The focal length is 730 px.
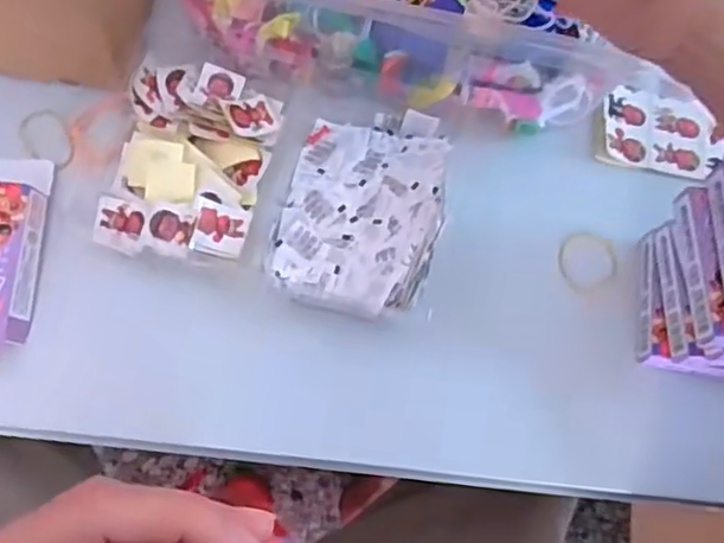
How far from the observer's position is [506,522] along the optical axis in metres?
0.548

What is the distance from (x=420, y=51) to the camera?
1.612ft

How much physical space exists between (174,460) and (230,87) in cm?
74.8

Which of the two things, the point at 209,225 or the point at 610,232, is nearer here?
the point at 209,225

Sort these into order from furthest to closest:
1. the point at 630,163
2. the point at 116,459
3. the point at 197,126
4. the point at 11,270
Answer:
the point at 116,459
the point at 630,163
the point at 197,126
the point at 11,270

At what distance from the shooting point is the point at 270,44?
509 mm

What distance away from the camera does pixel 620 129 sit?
55.8 centimetres

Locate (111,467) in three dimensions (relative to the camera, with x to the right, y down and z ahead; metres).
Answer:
(-0.369, 0.289, 1.061)

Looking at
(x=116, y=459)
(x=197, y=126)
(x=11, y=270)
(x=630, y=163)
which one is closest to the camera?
(x=11, y=270)

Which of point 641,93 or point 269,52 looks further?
point 641,93

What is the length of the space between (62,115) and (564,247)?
372mm

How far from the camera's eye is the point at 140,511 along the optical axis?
0.202 m

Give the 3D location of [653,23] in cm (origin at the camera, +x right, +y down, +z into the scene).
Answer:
(12.7, -10.8, 32.4)

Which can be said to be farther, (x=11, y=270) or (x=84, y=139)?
(x=84, y=139)

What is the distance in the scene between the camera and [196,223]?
457 mm

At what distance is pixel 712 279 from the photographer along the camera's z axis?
1.408 feet

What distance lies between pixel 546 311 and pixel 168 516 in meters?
0.379

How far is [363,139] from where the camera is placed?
0.519 metres

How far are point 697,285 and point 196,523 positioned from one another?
337 millimetres

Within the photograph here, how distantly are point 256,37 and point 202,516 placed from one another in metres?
0.381

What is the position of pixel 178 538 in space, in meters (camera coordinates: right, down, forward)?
(-0.052, 0.075, 0.204)

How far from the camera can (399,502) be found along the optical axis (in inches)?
22.40

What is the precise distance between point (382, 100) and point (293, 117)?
0.066 meters
